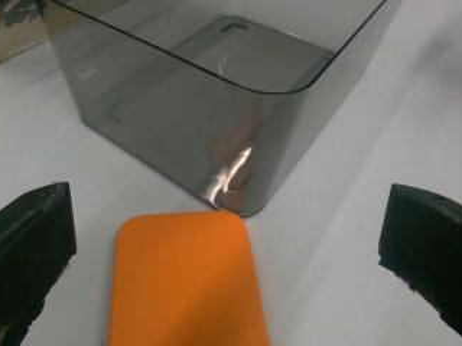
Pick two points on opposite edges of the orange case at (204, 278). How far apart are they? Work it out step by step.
Real span ≈ 7.5 cm
Edge pixels: (113, 278), (256, 278)
Span in pixels = 256 - 113 = 143 px
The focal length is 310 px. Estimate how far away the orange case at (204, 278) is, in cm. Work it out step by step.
Distance = focal length * real span / span in pixels = 310 * 7.5 / 143 = 16.3 cm
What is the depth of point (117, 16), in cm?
33.4
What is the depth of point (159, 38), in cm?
32.2
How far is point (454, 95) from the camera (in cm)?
27.9
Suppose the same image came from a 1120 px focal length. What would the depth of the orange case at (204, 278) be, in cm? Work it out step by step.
Distance = focal length * real span / span in pixels = 1120 * 7.5 / 143 = 58.7 cm
